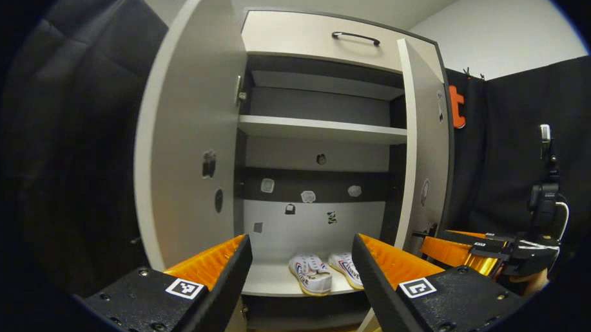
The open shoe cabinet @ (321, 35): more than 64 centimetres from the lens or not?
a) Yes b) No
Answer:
b
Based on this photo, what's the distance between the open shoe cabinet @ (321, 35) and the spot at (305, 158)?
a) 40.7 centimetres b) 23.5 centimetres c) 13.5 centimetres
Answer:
a
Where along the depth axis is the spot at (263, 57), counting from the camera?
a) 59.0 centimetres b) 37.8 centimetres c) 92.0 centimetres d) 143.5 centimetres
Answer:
b
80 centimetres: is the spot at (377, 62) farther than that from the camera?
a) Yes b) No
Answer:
b
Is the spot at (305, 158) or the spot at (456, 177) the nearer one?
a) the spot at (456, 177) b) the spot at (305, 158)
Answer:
b
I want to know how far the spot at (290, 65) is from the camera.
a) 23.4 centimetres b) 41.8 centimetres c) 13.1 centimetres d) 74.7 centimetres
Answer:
b
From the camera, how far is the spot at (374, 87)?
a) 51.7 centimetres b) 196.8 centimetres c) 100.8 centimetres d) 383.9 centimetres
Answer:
a
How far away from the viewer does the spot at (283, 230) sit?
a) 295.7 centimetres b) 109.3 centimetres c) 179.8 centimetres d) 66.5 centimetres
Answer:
d
